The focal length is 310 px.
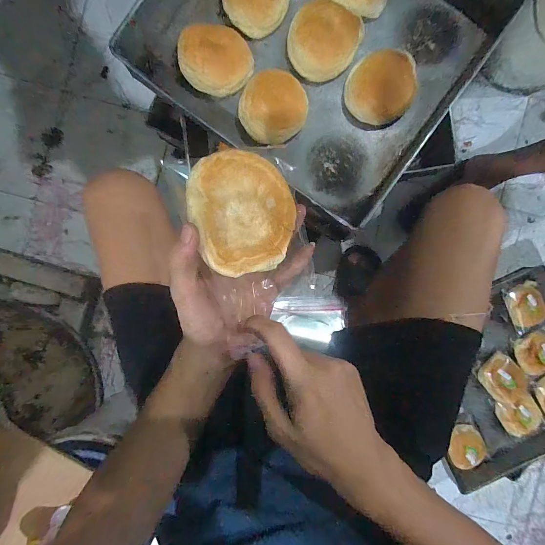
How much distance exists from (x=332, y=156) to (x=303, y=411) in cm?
36.9

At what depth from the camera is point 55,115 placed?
78.0cm

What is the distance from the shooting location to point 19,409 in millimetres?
511

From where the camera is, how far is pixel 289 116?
1.376 ft

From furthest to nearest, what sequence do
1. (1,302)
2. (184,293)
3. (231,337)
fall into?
1. (1,302)
2. (231,337)
3. (184,293)

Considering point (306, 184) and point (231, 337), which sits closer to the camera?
point (231, 337)

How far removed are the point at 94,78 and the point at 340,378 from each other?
37.12 inches

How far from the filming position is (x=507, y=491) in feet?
2.617

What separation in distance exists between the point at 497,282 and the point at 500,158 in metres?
0.288

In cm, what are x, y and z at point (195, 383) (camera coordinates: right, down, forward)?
(-6.6, 9.5, 26.2)

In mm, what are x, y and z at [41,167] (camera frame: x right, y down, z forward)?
(-591, -268, 785)

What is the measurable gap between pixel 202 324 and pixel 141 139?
789 millimetres

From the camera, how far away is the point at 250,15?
16.84 inches

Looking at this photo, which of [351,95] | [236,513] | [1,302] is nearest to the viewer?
[236,513]

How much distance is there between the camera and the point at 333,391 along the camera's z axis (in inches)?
8.90

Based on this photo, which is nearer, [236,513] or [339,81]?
[236,513]

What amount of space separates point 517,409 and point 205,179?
2.862ft

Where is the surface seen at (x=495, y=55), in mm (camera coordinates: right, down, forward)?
(523, -507, 717)

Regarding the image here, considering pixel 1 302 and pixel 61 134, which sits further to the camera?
pixel 61 134

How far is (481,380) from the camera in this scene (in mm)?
740

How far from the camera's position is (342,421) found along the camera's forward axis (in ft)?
0.742

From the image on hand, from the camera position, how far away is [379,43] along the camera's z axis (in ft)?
1.486

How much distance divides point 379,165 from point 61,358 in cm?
72.8
